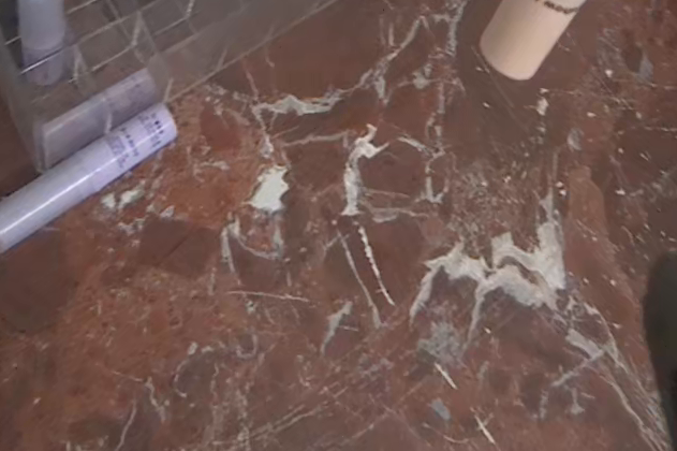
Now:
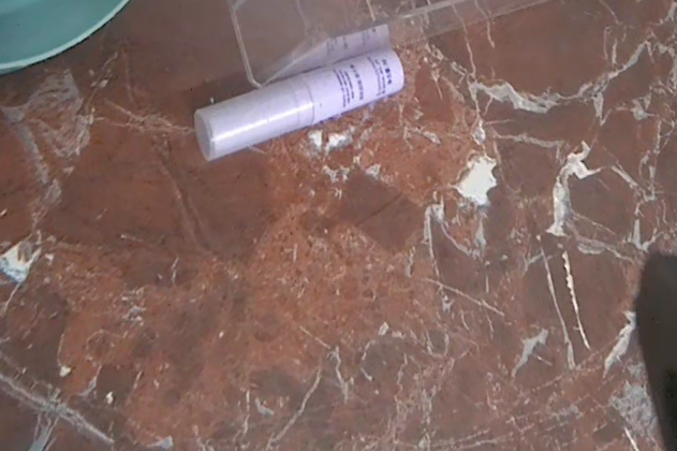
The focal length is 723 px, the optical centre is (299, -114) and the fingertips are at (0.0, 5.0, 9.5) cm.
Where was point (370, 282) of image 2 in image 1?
[175, 311]
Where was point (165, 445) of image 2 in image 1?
out of view
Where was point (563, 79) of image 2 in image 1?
[344, 75]
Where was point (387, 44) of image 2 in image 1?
[156, 100]
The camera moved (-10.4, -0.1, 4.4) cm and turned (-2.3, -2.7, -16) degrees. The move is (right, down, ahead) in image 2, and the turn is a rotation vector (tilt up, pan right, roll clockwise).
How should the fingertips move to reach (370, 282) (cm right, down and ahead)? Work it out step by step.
Match in image 1: (175, 311)
Lens distortion: small
With the camera's turn undone = (175, 311) rotated by (2.3, 2.7, 16) degrees = (107, 225)
Disparity in x = 107 − 370 = -263 px
Pixels from centre = 107 − 299 = -192 px
Depth = (focal length × move right − pixels from centre × move ahead) / disparity = (723 × (-10.4) − (-192) × 4.4) / (-263) = (-7519.2 − (-844.8)) / (-263) = -6674.4 / (-263) = 25.4 cm
Right of the camera ≈ 2.5 cm
Down from the camera ≈ 13.0 cm
From the fingertips = (right, down, depth) − fingertips = (2.5, 13.0, 25.4) − (0.0, 5.0, 9.5) = (2.5, 8.0, 15.9) cm
Between the fingers? no
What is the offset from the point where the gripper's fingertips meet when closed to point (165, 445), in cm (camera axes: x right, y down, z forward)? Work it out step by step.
Match in image 1: out of view, so can't triangulate
Depth ≈ 21.8 cm
Right of the camera ≈ -4.1 cm
Down from the camera ≈ 15.8 cm
From the fingertips = (right, down, depth) − fingertips = (-4.1, 15.8, 21.8) − (0.0, 5.0, 9.5) = (-4.1, 10.8, 12.3) cm
Between the fingers? no
